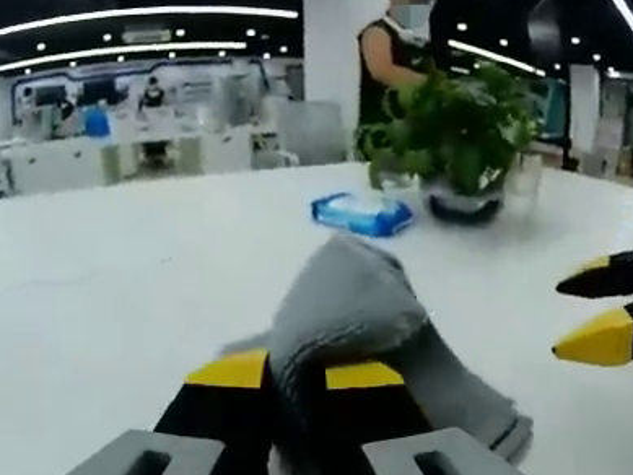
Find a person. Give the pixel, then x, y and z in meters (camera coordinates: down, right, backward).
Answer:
(401,31), at (-0.994, 0.439, -1.443)

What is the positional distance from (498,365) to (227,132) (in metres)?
2.700

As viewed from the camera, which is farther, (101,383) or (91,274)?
(91,274)

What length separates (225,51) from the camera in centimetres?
493.4

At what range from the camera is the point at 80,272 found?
41.0 cm

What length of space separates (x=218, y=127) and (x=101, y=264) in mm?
2532

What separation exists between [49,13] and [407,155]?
530.9 cm

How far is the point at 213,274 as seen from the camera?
444mm

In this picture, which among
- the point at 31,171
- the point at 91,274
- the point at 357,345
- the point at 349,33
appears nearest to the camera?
the point at 357,345

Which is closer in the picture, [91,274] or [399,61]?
[91,274]

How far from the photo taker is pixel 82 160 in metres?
2.070

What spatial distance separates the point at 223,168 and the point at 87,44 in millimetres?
4100

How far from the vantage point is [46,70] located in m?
3.788

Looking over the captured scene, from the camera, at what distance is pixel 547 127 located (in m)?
1.456

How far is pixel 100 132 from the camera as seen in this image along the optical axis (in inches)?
102.43

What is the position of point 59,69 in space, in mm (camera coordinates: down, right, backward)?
(-2630, -4103, -3893)

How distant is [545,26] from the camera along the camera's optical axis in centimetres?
131.3

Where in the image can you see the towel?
(347,300)

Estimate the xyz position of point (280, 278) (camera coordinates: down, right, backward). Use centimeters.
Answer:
(5.3, -4.5, -44.0)
